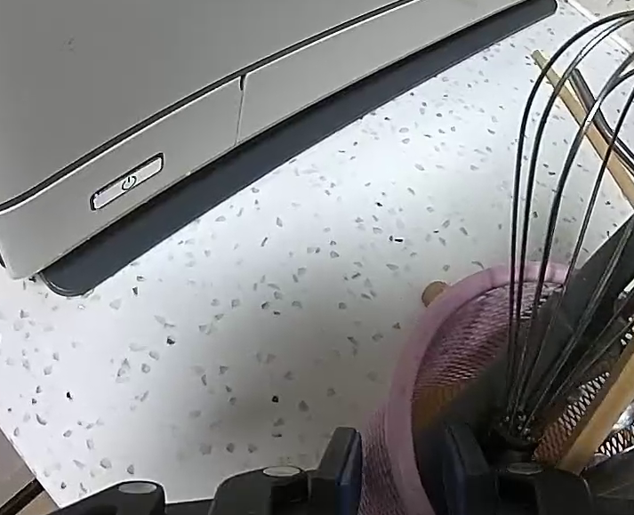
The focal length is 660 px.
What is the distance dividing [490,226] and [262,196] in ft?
0.33

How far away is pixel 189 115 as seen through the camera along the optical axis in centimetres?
21.3

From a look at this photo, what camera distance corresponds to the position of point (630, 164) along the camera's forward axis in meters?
0.33

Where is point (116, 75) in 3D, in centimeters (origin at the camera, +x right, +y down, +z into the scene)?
(-5.6, -5.0, 17.1)

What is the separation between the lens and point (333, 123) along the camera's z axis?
295 millimetres

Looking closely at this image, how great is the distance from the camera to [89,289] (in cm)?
23.5

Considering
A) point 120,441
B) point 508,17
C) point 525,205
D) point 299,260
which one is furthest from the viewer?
point 508,17

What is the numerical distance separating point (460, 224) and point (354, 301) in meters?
0.06

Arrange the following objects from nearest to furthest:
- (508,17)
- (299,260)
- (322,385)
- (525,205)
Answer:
1. (322,385)
2. (299,260)
3. (525,205)
4. (508,17)

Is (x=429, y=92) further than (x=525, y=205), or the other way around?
(x=429, y=92)

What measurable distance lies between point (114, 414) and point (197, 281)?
0.06 m

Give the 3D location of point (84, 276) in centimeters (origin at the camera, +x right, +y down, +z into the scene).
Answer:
(-8.7, 0.6, 23.5)

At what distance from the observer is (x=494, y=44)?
1.169ft

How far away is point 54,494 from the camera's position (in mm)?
197

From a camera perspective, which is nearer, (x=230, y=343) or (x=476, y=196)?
(x=230, y=343)

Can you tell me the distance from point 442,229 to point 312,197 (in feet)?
0.19

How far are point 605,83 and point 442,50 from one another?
10.7cm

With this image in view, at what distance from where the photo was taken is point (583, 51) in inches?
14.38

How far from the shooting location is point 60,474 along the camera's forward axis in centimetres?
20.1

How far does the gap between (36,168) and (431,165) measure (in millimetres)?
182

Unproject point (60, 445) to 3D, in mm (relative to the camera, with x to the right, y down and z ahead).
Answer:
(-88, 62, 206)

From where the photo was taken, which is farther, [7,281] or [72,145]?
[7,281]

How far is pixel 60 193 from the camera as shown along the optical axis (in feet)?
0.62
